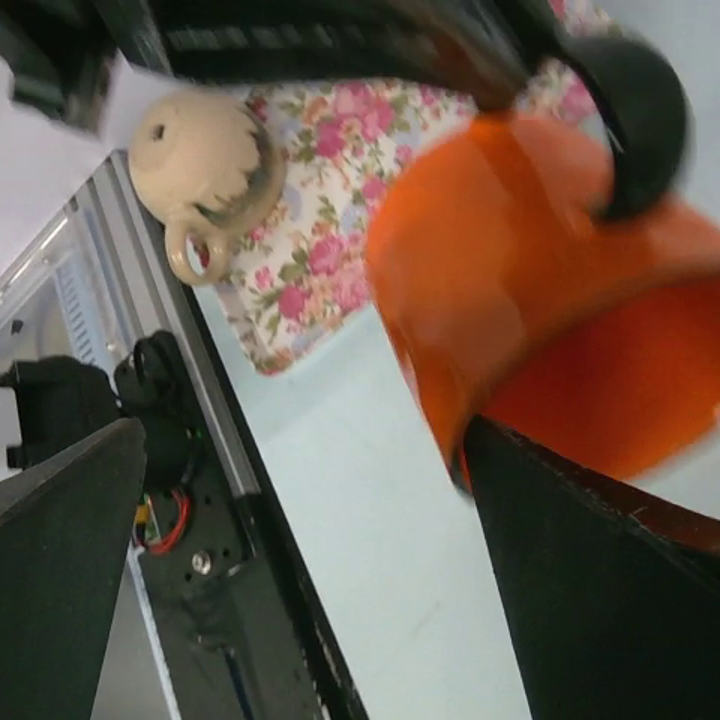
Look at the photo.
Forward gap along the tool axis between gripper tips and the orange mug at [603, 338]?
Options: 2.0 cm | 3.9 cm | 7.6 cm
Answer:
3.9 cm
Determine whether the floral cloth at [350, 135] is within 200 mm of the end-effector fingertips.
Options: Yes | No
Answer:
No
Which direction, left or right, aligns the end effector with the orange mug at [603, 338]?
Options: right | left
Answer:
right
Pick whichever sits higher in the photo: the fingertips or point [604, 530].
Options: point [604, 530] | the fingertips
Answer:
the fingertips
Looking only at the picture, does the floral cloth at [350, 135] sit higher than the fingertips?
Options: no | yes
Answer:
yes
